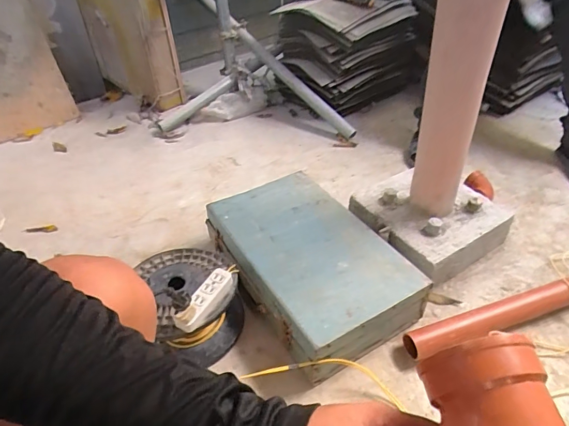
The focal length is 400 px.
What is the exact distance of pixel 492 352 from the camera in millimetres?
199

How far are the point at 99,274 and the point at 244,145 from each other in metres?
1.12

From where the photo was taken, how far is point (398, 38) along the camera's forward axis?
1510 mm

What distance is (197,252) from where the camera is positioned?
0.91 metres

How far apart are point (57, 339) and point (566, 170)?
57.68 inches

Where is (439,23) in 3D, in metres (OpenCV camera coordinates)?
(0.277, -0.338, 0.715)

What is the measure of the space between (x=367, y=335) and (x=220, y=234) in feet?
1.38

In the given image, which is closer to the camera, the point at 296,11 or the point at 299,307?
the point at 299,307

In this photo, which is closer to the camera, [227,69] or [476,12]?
[476,12]

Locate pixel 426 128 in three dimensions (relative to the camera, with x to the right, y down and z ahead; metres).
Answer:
(0.311, -0.184, 0.879)

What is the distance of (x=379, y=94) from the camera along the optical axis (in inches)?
63.28

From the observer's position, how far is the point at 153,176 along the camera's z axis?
1.33 metres

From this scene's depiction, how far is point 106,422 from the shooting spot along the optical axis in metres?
0.24

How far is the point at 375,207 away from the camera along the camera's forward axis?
1034 mm

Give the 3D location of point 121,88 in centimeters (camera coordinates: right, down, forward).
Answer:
(-77.0, -59.1, 190.0)

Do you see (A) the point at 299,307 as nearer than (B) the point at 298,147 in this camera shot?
Yes

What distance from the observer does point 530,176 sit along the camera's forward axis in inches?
49.71

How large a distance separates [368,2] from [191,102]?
75.2 centimetres

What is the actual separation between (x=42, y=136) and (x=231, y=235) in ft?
3.70

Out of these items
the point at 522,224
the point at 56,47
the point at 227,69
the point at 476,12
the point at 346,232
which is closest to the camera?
the point at 476,12

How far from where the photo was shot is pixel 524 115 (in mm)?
1544

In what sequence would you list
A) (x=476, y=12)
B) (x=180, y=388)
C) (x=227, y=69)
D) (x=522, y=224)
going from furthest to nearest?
(x=227, y=69) > (x=522, y=224) > (x=476, y=12) > (x=180, y=388)

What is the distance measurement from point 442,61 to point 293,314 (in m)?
0.56
